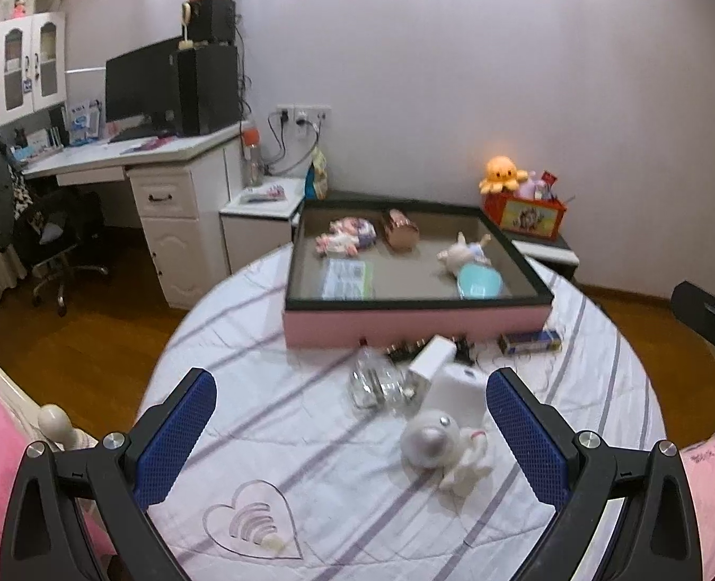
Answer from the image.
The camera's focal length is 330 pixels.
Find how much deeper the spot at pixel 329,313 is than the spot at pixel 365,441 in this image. 5 cm
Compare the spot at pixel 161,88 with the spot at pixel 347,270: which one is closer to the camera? The spot at pixel 347,270
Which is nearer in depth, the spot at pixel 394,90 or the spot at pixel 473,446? The spot at pixel 473,446
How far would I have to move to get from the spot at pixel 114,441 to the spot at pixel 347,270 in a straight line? 31 cm
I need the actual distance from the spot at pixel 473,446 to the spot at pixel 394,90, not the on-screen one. 136 cm
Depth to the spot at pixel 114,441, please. 6 cm
